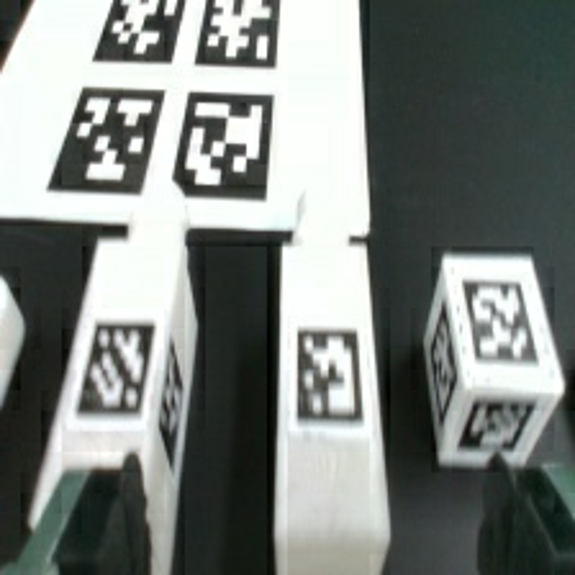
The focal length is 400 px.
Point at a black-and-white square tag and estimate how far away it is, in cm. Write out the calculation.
Pixel: (224, 145)
Edges: (180, 142), (267, 148)
Apparent span = √((267 − 180)² + (148 − 142)²) = 87 px
Actual span ≈ 4.6 cm
Depth = focal length × actual span / apparent span = 400 × 4.6 / 87 = 21.1 cm
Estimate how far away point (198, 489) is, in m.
0.144
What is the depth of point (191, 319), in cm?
15.9
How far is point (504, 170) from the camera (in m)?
0.202
